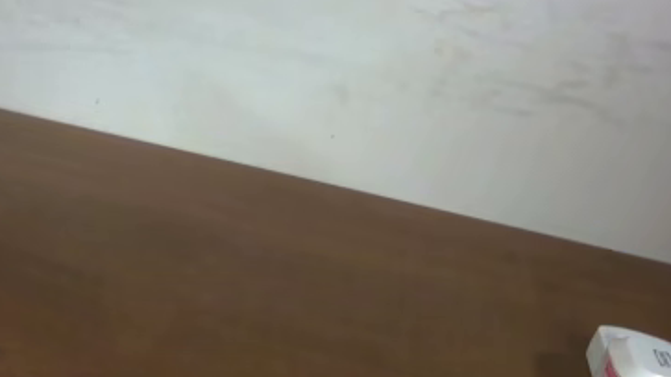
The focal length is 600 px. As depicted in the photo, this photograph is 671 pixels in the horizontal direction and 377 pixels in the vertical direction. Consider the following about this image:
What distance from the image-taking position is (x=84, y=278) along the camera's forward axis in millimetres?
407

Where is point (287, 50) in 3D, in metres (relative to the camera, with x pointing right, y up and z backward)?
(-0.049, 0.134, -0.597)

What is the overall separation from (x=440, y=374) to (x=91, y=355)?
221mm

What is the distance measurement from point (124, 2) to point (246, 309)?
1.207ft

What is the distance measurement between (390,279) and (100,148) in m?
0.340

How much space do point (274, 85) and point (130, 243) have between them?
0.233 m

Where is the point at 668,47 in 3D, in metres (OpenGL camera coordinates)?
(0.274, 0.117, -0.550)

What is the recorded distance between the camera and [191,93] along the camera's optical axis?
0.627 m

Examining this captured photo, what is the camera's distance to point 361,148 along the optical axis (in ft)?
2.040

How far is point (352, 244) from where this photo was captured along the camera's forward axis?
1.737 feet

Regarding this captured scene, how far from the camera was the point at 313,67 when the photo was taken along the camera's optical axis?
1.966 feet

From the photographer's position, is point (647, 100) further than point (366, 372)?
Yes

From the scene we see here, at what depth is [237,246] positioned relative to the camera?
1.611 ft

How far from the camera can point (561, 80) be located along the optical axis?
22.50 inches

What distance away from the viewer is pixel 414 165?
0.620 meters

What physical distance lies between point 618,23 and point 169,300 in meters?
0.435

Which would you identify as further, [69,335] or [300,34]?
[300,34]

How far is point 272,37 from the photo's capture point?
1.949 ft

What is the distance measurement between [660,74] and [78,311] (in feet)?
1.677

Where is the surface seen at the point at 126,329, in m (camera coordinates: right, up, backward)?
(-0.134, -0.091, -0.367)

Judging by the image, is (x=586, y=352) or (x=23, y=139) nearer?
(x=586, y=352)

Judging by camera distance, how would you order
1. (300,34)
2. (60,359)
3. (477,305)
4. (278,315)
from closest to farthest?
(60,359) < (278,315) < (477,305) < (300,34)

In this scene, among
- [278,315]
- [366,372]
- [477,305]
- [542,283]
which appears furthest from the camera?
[542,283]
